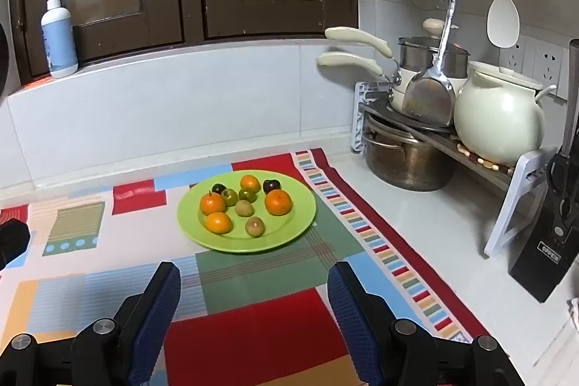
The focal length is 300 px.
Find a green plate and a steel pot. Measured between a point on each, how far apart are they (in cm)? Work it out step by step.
Green plate: pixel (286, 228), depth ≈ 43.4 cm
Steel pot: pixel (400, 159), depth ≈ 50.4 cm
Offset in the image plane ≈ 24.6 cm
Depth offset = 50.4 − 43.4 = 7.0 cm
Distance = √(offset in the image plane² + depth offset²) = √(24.6² + 7.0²) = 25.6 cm
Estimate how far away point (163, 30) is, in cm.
51.8
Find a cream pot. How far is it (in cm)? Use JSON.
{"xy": [498, 113], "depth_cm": 29.0}
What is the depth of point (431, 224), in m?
0.433
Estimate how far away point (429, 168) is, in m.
0.487
